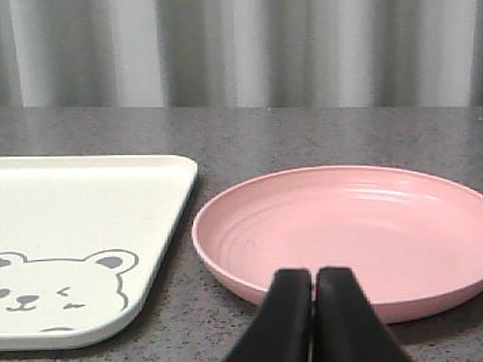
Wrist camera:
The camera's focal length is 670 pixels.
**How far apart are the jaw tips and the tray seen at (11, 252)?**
Measured from the fingertips, the tray seen at (11, 252) is 0.376 m away.

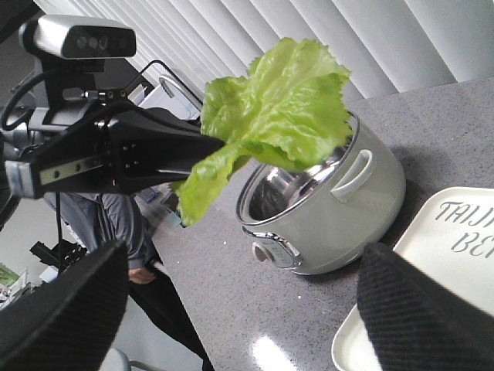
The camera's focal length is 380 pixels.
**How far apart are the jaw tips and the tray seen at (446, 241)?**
Measured from the fingertips, the tray seen at (446, 241) is 0.407 m away.

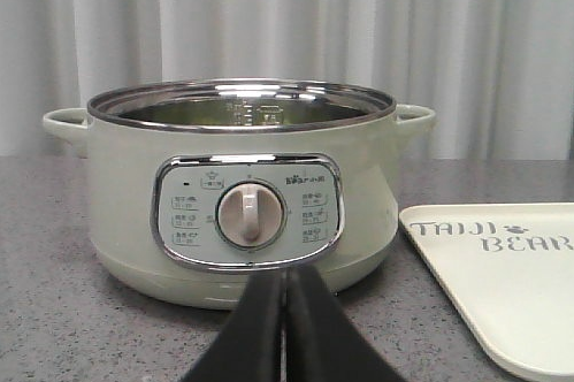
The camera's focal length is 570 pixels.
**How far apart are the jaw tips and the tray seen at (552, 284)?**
Measured from the fingertips, the tray seen at (552, 284) is 0.372 m away.

